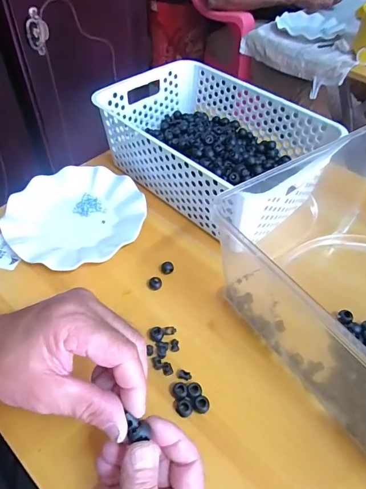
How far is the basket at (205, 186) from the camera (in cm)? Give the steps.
Edge pixels: (92, 96), (347, 132)
Physical size ≈ 37.3 cm
Apparent size = √((347 - 92)² + (132 - 96)²) = 258 px
Focal length ≈ 360 px
Distance from the camera = focal length × physical size / apparent size = 360 × 37.3 / 258 = 52.0 cm
